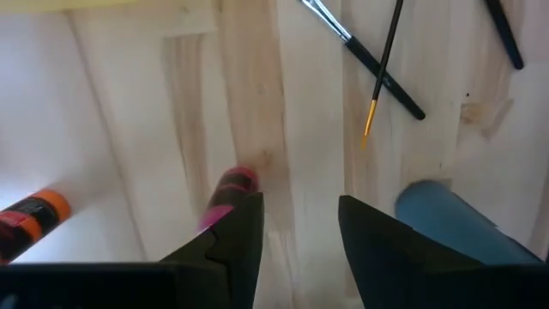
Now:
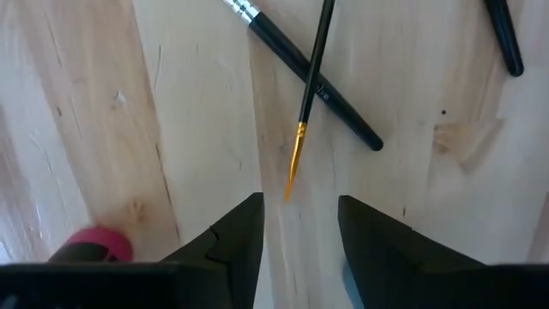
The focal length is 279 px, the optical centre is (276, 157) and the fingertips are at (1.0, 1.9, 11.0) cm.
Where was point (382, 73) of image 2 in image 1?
[424, 69]
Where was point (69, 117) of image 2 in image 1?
[234, 99]
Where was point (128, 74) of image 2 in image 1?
[270, 73]
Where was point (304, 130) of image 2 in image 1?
[374, 105]
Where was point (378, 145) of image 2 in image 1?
[422, 116]
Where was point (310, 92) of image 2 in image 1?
[380, 81]
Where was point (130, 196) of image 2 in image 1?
[262, 148]
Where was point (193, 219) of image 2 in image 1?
[298, 164]
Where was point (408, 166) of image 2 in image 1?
[442, 132]
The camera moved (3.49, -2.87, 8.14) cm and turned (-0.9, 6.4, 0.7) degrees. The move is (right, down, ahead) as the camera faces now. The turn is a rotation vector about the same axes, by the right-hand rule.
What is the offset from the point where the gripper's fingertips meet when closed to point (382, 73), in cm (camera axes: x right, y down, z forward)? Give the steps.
Match in image 1: (424, 69)
Lens distortion: small
Corrected for the turn = (424, 69) rotated by (0.9, -6.4, -0.7) degrees = (386, 67)
Parallax in y = 67 - 73 = -6 px, too small to triangulate
Estimated depth ≈ 12.6 cm
Right of the camera = (x - centre x) * depth / focal length = (382 - 276) * 12.6 / 279 = 4.8 cm
Down from the camera = (y - centre y) * depth / focal length = (73 - 157) * 12.6 / 279 = -3.8 cm
Offset = (right, down, depth) - fingertips = (4.8, -3.8, 12.6) - (1.0, 1.9, 11.0) = (3.8, -5.7, 1.6) cm
Between the fingers? no
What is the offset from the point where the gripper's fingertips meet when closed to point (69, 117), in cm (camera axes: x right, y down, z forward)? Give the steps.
Match in image 1: (234, 99)
Lens distortion: small
Corrected for the turn = (234, 99) rotated by (0.9, -6.4, -0.7) degrees = (200, 94)
Parallax in x = 200 - 69 = 131 px
Pixels from centre = 200 - 276 = -76 px
Depth = (focal length * move right - pixels from centre * move ahead) / parallax = (279 * 3.49 - (-76) * 8.14) / 131 = (973.71 - (-618.64)) / 131 = 1592.35 / 131 = 12.2 cm
Right of the camera = (x - centre x) * depth / focal length = (69 - 276) * 12.2 / 279 = -9.1 cm
Down from the camera = (y - centre y) * depth / focal length = (117 - 157) * 12.2 / 279 = -1.7 cm
Offset = (right, down, depth) - fingertips = (-9.1, -1.7, 12.2) - (1.0, 1.9, 11.0) = (-10.1, -3.6, 1.2) cm
Between the fingers? no
